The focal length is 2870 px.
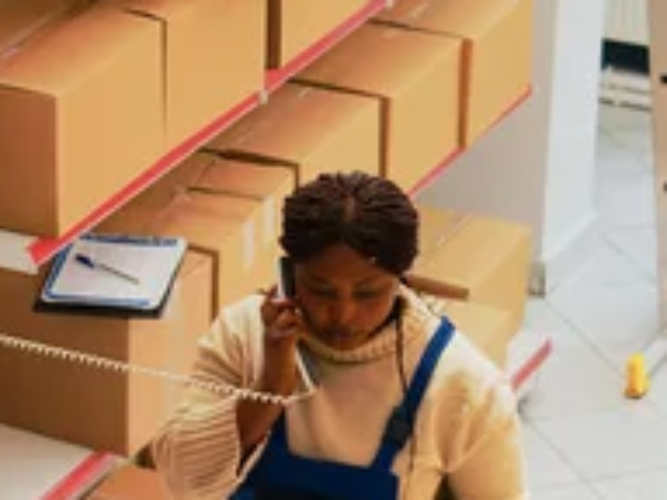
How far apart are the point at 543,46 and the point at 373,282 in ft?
11.4

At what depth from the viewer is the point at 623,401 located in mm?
7393

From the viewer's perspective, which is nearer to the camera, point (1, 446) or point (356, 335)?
point (356, 335)

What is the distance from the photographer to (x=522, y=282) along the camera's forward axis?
7.23 meters

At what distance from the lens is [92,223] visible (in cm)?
511

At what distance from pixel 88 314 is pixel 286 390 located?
102cm

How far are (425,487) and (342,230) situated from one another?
508 millimetres

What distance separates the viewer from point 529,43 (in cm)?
707

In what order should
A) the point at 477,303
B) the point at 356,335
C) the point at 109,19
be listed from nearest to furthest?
the point at 356,335, the point at 109,19, the point at 477,303

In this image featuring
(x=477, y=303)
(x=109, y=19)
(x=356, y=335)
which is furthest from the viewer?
(x=477, y=303)

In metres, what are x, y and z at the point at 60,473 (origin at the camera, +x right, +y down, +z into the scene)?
(-0.51, 0.42, 5.36)

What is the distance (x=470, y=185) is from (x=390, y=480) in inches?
137

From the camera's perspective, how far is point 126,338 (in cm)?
530

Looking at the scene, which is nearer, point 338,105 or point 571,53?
point 338,105

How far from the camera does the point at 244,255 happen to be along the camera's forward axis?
5.69 metres

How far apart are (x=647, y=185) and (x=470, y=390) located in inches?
171

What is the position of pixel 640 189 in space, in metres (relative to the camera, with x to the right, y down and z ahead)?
(0.91, -0.18, 8.60)

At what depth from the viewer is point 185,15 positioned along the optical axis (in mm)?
5358

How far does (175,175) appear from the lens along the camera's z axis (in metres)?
5.95

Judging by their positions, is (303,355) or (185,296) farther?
(185,296)

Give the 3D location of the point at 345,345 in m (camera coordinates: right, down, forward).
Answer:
(0.02, 0.14, 4.34)

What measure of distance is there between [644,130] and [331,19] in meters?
3.15

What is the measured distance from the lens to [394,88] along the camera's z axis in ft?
20.7
